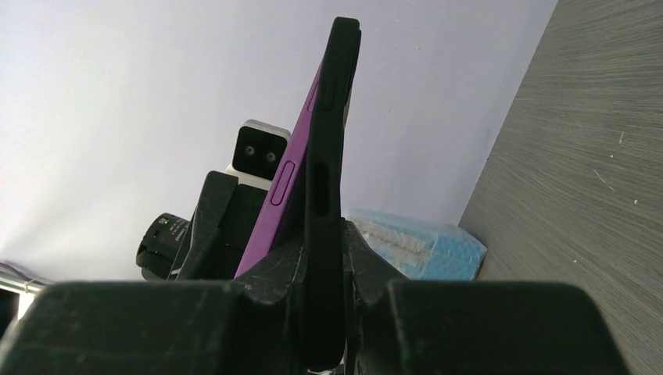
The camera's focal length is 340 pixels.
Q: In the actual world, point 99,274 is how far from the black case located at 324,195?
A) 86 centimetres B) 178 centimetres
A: A
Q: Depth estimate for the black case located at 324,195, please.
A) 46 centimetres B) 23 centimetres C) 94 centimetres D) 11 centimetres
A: D
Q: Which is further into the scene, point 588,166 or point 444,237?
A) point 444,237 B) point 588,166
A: A
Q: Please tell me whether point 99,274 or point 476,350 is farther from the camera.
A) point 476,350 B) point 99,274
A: B
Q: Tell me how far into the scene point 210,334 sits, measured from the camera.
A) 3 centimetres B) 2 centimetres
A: A
